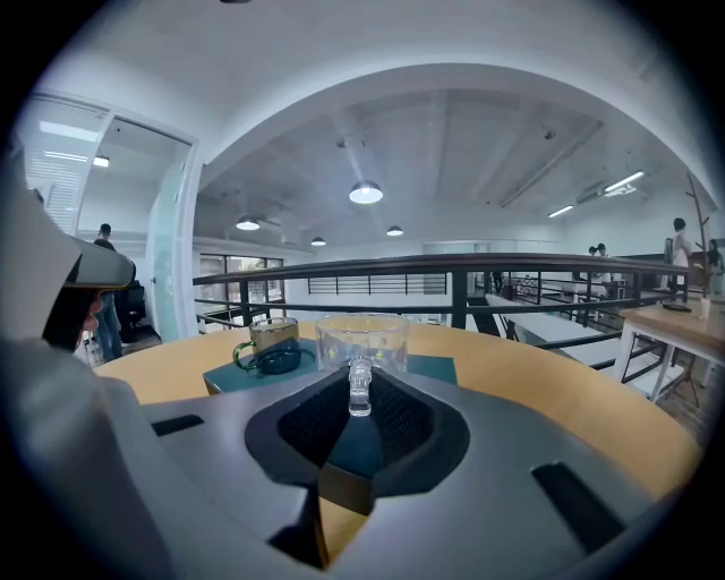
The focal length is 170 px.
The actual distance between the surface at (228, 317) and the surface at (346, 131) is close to 18.8 feet.
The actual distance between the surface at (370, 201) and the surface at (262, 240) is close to 13.1 feet.
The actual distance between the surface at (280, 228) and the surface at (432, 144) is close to 13.6 feet.
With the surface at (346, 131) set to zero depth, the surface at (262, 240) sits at 8.0 feet.
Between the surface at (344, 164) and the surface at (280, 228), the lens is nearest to the surface at (344, 164).
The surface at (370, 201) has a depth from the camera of 8.2 feet.
